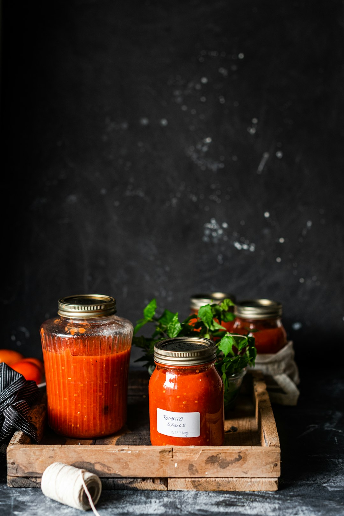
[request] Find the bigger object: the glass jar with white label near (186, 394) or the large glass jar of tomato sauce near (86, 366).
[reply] The large glass jar of tomato sauce is bigger.
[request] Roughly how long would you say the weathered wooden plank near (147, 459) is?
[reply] I'd say 11.9 in.
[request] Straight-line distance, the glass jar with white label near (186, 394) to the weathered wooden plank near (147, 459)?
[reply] About 3.3 in.
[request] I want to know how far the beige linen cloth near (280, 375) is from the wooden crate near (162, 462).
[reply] ~13.2 in
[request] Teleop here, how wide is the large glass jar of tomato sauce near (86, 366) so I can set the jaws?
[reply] I'd put it at 4.0 in.
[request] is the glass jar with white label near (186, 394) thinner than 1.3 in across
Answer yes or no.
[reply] No
